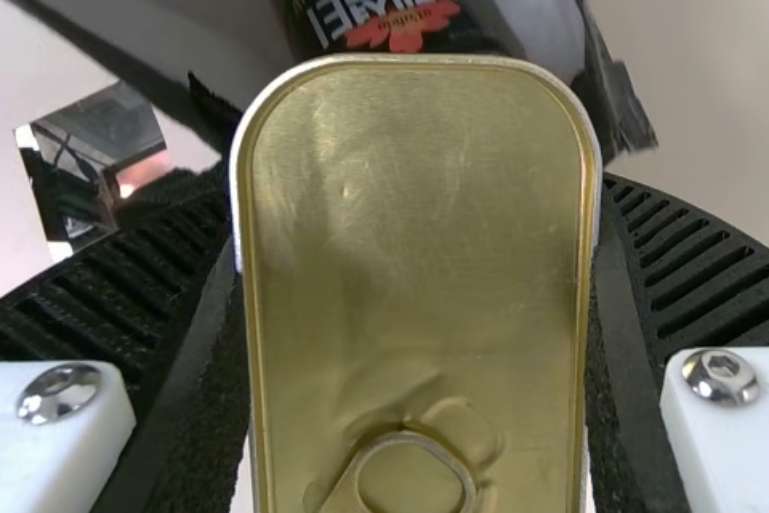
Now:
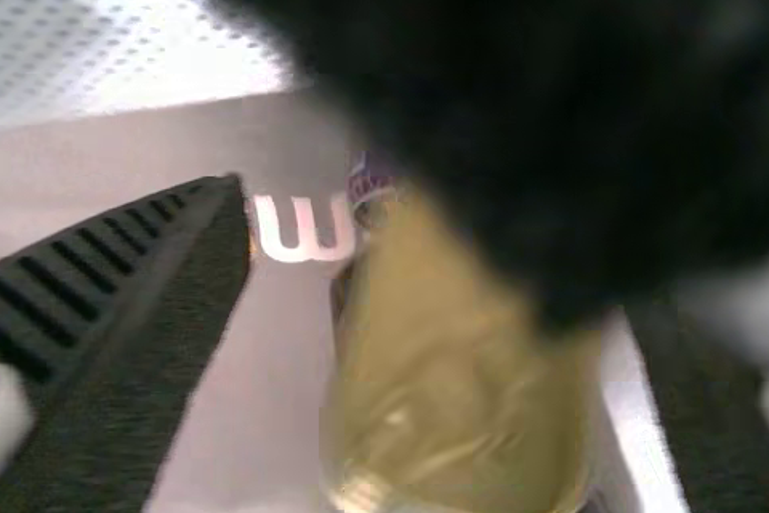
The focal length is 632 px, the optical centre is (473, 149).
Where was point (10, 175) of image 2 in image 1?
out of view
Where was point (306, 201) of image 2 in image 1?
out of view
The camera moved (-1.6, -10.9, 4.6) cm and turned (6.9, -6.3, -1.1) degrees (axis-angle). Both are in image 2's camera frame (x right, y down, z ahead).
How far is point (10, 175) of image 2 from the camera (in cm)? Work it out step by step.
In image 1: out of view, so can't triangulate
Estimated depth ≈ 32.3 cm
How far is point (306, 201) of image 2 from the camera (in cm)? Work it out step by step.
In image 1: out of view, so can't triangulate
Estimated depth ≈ 29.7 cm
